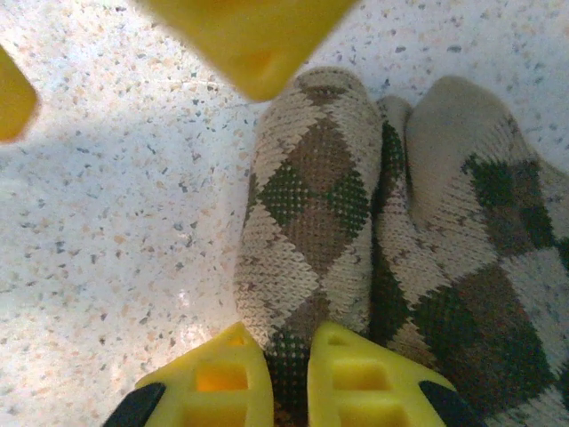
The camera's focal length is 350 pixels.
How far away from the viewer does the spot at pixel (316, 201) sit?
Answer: Its depth is about 7.8 cm.
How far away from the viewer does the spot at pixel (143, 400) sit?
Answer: Its depth is about 5.9 cm.
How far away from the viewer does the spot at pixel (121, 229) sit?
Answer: Its depth is about 13.4 cm.
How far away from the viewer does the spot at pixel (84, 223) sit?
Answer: Its depth is about 13.9 cm.
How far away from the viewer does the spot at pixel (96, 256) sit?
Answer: Its depth is about 13.3 cm.
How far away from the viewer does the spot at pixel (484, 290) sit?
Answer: Its depth is about 7.7 cm.
